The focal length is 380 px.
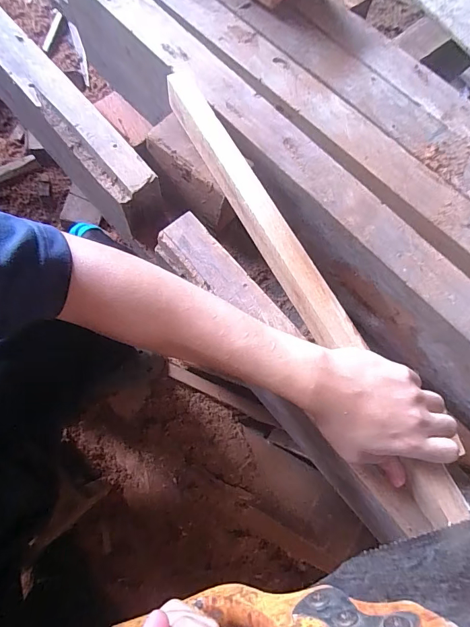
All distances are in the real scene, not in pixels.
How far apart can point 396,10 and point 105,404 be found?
4.213 ft

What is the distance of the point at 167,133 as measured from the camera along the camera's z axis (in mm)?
436

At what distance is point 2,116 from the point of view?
0.989m

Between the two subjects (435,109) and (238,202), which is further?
(435,109)

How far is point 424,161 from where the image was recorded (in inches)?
17.45

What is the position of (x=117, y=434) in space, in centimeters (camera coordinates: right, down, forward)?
(-23.0, 23.8, 70.7)

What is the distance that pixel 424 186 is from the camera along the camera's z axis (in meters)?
0.432

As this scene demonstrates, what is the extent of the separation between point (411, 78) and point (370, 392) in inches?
15.63

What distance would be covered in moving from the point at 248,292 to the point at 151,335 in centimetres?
12.6

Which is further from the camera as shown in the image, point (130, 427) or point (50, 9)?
point (50, 9)

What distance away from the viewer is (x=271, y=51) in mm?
468

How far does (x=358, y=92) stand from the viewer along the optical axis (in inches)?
18.36

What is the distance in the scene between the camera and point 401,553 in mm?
266

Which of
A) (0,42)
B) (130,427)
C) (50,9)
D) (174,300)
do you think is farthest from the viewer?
(50,9)

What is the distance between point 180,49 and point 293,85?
0.141 metres

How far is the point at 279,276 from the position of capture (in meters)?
0.382

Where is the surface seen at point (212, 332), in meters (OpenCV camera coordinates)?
(-0.018, 0.016, 0.288)

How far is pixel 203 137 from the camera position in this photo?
0.399 metres

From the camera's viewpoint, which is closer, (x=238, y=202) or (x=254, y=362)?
(x=254, y=362)

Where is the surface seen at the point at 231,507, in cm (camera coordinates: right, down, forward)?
(-0.9, 35.6, 66.9)

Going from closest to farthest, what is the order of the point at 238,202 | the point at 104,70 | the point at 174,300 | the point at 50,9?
the point at 174,300 < the point at 238,202 < the point at 104,70 < the point at 50,9

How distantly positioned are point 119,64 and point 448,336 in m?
0.556

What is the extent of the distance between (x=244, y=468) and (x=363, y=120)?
0.569 metres
